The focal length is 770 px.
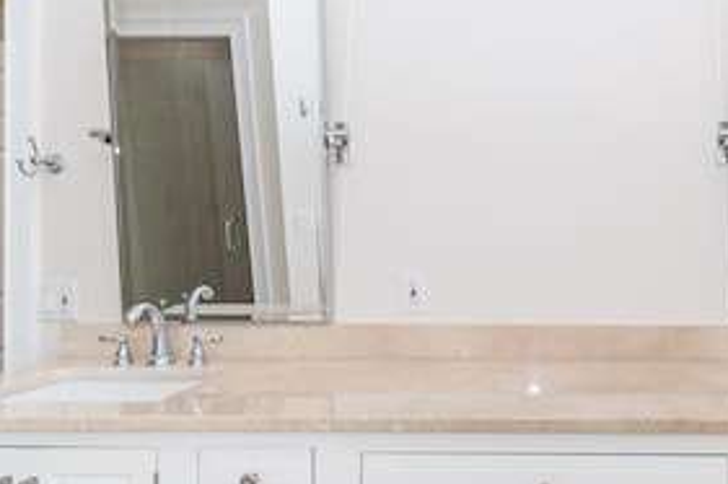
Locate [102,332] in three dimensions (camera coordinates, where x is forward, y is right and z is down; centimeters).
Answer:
(226, -67, 24)

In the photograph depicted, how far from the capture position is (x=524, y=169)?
199 centimetres

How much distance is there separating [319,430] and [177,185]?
3.13 feet

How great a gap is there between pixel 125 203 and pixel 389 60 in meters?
0.79

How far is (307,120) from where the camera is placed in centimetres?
209

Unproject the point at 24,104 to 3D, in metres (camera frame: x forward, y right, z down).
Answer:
(2.30, -0.87, -0.37)

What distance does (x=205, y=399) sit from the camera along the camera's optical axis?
1.67m

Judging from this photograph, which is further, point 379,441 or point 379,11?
point 379,11

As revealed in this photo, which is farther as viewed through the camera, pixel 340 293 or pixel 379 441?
pixel 340 293

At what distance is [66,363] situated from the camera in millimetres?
2237

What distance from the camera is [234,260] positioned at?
2.15m

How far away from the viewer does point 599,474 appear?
1.35 m

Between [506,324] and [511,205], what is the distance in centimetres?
32

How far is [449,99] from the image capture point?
6.69 ft

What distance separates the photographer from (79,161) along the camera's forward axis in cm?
229

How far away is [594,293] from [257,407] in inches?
36.0

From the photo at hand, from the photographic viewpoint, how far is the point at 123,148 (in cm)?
219

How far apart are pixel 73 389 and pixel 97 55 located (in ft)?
2.90

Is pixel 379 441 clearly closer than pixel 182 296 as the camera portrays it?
Yes

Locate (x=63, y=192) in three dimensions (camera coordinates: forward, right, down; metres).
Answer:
(2.30, -0.78, -0.13)

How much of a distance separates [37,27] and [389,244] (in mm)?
1102
